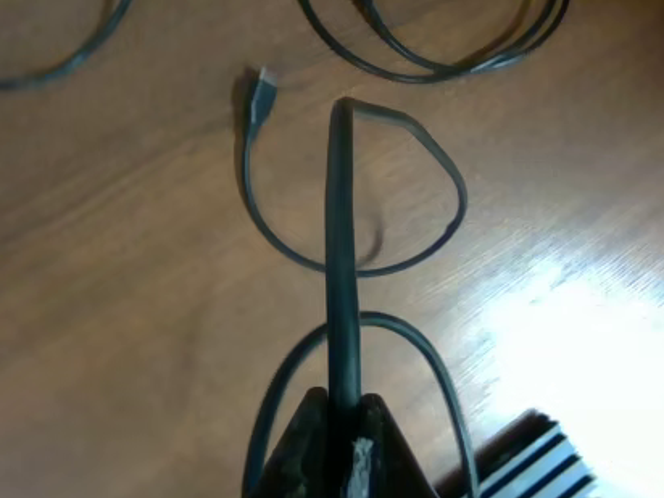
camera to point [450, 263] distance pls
The camera is 40.9 cm from point [450, 263].

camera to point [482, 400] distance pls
41.2 cm.

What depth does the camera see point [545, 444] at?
About 40.2 cm from the camera.

